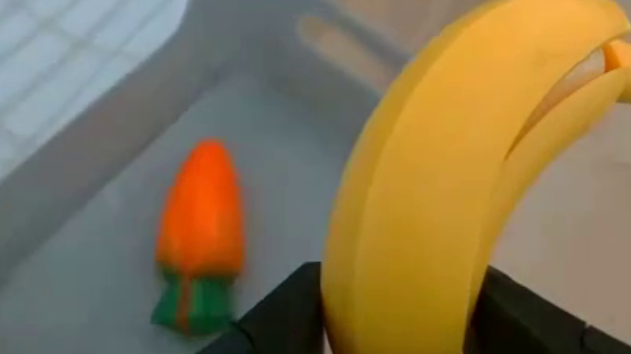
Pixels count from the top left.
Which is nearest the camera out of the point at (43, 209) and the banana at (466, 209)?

Of the point at (43, 209) and the banana at (466, 209), nearest the camera position is the banana.

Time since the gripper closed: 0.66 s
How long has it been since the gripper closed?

It has been 0.66 s since the gripper closed.

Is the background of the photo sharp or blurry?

Blurry

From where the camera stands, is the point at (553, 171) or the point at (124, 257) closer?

Between the point at (553, 171) and the point at (124, 257), the one closer to the camera is the point at (124, 257).

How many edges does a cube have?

Twelve edges

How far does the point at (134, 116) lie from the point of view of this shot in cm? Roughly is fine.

The camera sees the point at (134, 116) at a depth of 24 centimeters.

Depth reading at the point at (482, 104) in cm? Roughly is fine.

The camera is separated from the point at (482, 104) by 8 centimeters.

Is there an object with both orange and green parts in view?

Yes, there is one

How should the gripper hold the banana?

Gently, around its middle

